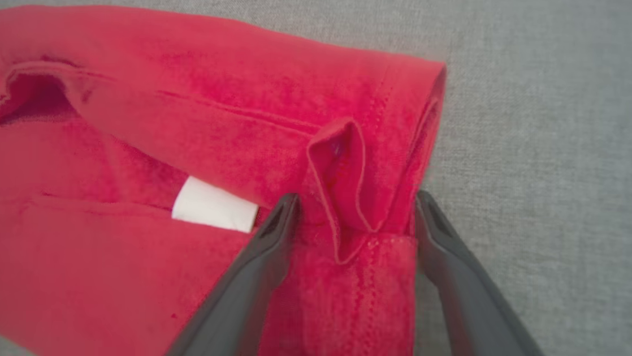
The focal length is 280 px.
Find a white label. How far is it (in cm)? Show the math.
Location: (215, 211)
Edge pixels: (208, 225), (223, 190)
Size in pixels = sqrt((223 - 208)^2 + (225 - 190)^2) = 38 px
True size ≈ 1.3 cm
Distance from the camera = focal length * true size / size in pixels = 280 * 1.3 / 38 = 9.6 cm
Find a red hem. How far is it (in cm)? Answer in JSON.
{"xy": [341, 175], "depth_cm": 9.2}
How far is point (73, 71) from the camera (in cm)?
10.8
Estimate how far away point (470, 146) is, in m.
0.096
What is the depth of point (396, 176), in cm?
9.1
